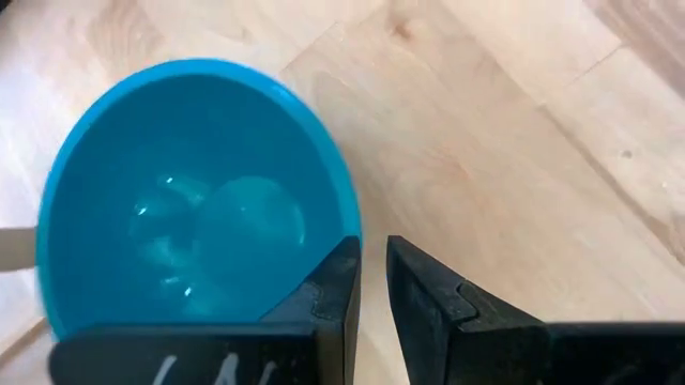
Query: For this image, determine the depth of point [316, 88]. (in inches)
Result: 8 in
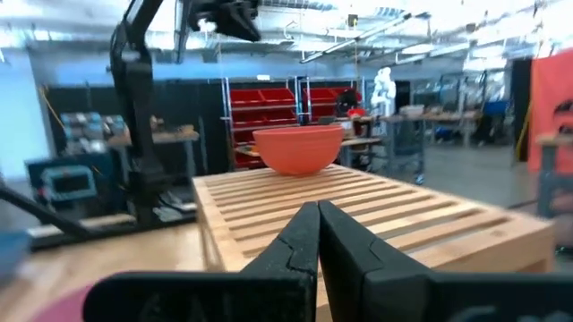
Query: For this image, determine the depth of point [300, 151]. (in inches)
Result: 17 in
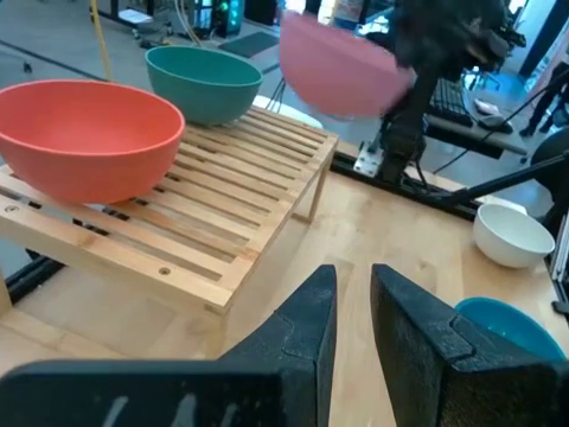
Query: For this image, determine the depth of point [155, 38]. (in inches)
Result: 166 in
